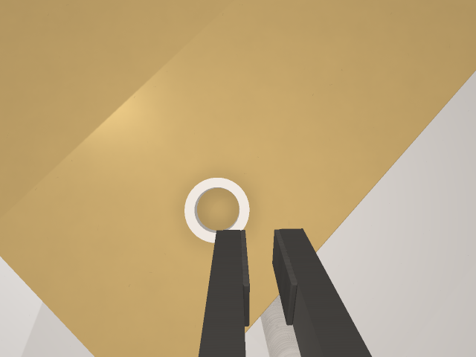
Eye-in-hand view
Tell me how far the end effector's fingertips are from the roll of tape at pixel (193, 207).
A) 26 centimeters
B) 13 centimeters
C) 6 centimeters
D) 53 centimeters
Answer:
A) 26 centimeters
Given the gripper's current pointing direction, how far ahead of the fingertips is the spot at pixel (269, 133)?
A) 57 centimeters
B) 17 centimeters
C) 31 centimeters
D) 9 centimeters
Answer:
C) 31 centimeters
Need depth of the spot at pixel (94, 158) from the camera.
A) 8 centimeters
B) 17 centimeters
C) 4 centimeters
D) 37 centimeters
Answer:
D) 37 centimeters
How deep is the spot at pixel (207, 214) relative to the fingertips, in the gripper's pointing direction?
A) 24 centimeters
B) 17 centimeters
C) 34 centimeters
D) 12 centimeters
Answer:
A) 24 centimeters
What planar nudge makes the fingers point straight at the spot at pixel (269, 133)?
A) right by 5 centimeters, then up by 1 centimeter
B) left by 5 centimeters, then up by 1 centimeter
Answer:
A) right by 5 centimeters, then up by 1 centimeter
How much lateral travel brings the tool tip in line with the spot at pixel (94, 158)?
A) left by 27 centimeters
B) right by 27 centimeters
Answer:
A) left by 27 centimeters
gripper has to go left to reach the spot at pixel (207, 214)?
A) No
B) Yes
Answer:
B) Yes
